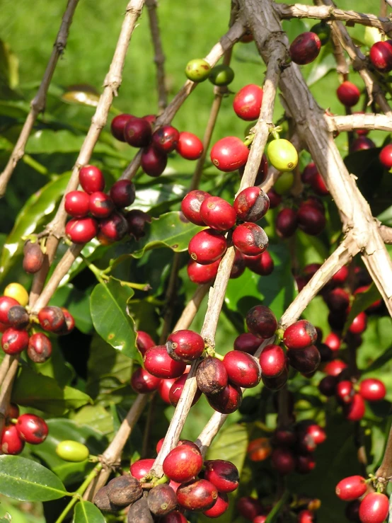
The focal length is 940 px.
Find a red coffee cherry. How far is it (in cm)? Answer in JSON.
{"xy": [162, 363], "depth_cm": 34.3}
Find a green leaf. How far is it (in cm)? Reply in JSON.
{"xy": [114, 315], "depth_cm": 42.1}
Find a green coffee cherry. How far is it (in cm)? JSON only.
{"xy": [72, 451], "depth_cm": 42.1}
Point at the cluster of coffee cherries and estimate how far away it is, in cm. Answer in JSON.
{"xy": [218, 229], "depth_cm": 34.6}
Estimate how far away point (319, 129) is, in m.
0.40
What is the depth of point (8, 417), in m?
0.41
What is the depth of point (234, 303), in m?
0.46
